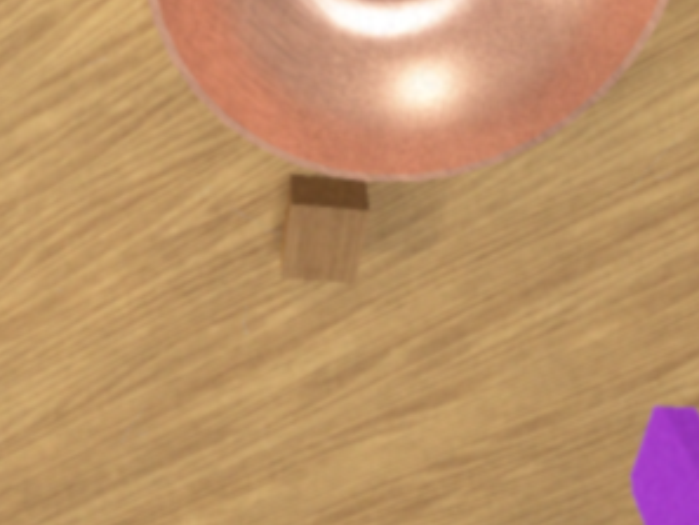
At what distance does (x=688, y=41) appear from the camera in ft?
1.210

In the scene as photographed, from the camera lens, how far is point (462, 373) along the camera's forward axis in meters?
0.464

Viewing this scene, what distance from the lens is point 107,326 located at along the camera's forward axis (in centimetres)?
43.7

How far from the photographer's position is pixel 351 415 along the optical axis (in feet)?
1.567

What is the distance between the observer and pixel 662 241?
0.424m

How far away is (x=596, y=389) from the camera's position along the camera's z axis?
1.557 ft

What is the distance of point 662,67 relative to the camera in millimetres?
375

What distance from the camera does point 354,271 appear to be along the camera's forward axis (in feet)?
1.308

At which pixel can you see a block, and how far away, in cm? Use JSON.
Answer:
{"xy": [323, 229], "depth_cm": 38.5}
